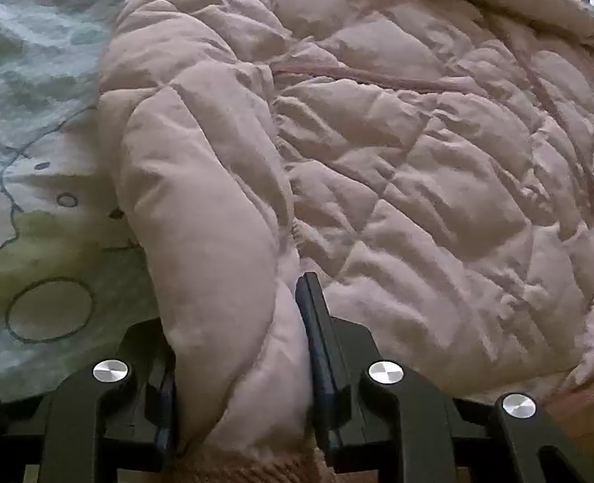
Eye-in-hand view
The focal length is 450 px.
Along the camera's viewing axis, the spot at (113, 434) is 6.4 centimeters out.
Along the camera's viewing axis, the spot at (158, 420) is 7.0 centimeters out.
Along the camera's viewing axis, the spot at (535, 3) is 33.6 centimeters out.
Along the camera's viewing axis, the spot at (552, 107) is 27.6 centimeters out.
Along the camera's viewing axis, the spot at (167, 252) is 9.9 centimeters out.
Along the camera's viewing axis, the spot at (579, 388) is 17.5 centimeters out.
